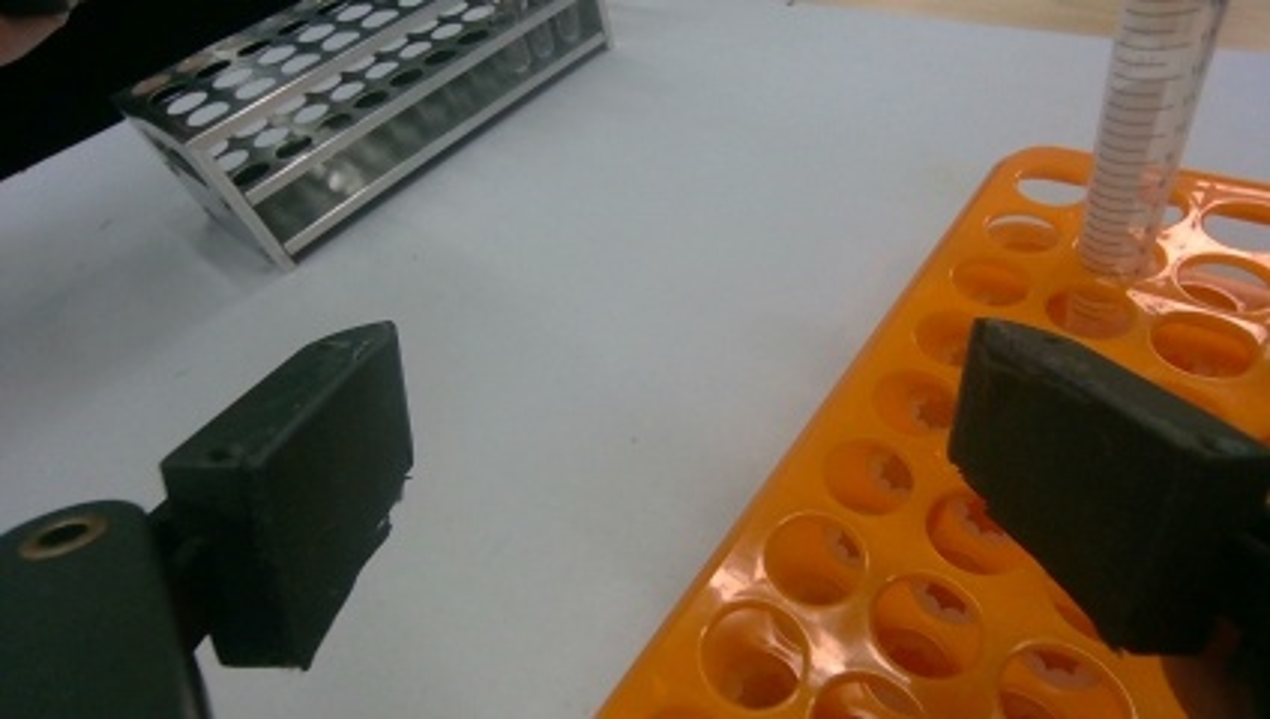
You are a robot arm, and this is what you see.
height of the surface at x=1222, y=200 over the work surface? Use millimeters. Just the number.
51
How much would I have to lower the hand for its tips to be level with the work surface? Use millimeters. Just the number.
88
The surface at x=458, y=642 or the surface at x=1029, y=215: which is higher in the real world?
surface at x=1029, y=215
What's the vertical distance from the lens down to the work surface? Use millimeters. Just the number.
178
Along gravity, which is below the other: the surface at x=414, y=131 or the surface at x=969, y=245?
surface at x=414, y=131
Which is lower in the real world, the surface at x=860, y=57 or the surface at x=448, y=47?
surface at x=860, y=57
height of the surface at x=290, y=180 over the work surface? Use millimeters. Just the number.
37
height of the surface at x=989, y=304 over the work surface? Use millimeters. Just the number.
49
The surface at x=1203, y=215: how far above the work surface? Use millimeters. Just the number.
49
